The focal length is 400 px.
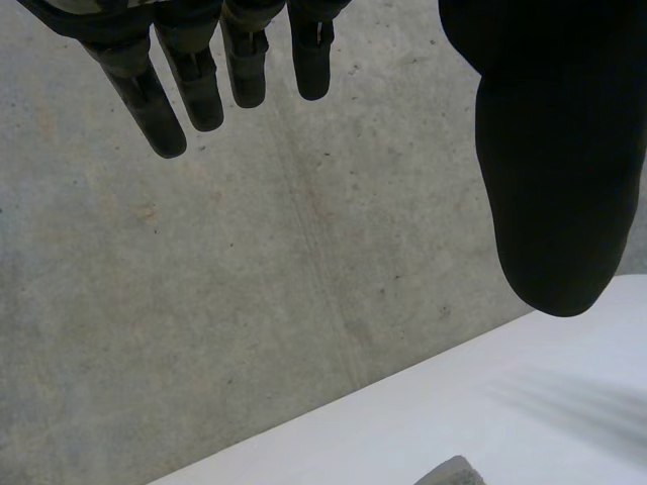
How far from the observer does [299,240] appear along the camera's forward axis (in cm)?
70.6

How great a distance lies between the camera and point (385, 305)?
0.742 meters

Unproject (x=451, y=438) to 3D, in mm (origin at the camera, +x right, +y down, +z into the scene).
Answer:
(153, 232, 475)

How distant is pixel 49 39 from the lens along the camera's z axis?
0.616 m

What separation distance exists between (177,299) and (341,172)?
14.26 inches

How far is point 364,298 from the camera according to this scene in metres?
0.732

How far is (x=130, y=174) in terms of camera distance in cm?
63.7

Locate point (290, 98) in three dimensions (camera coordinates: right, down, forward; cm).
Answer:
(-6.1, -26.7, 71.6)

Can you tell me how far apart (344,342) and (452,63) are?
0.604m

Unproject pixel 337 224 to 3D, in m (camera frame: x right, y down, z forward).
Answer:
(0.023, -0.038, 0.726)

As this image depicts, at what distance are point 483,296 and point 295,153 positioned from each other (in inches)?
18.45

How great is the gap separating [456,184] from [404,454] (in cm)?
52.4

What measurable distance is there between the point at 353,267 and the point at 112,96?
49.4 centimetres

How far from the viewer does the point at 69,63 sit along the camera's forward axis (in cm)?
62.2

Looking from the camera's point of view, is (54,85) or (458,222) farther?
(458,222)

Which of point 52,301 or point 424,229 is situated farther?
point 424,229

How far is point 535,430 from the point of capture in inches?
17.14

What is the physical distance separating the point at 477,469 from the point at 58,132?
0.732 m

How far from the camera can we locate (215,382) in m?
0.653

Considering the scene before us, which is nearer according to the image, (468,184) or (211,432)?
(211,432)

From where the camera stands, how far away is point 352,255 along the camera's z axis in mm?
731
